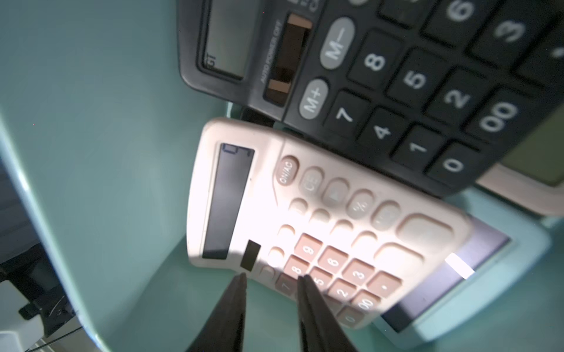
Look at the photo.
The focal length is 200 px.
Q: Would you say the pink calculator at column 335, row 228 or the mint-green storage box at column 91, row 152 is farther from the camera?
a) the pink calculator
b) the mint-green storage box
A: a) the pink calculator
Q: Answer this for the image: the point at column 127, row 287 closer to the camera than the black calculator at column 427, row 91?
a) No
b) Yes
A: a) No
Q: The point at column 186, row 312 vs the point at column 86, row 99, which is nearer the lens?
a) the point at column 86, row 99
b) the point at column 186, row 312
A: a) the point at column 86, row 99
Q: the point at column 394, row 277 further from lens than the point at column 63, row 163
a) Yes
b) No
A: a) Yes
